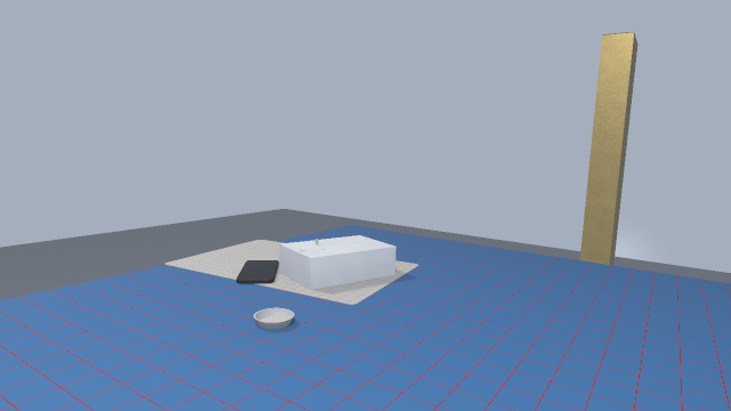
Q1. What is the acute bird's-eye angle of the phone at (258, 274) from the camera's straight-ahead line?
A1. 7 degrees

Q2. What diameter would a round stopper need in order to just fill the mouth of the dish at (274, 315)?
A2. 2.1 inches

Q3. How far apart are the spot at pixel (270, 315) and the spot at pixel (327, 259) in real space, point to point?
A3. 6.9 inches

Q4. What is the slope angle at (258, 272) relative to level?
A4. 0 degrees

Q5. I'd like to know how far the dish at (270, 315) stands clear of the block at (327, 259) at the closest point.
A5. 5.0 inches

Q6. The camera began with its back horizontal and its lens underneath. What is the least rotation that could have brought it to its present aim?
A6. 82 degrees

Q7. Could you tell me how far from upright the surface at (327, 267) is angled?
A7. 0 degrees

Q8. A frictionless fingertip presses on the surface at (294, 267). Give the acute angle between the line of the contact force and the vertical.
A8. 90 degrees

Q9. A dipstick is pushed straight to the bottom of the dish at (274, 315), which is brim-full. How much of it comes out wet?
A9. 0.4 inches

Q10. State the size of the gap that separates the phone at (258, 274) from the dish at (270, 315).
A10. 6.2 inches

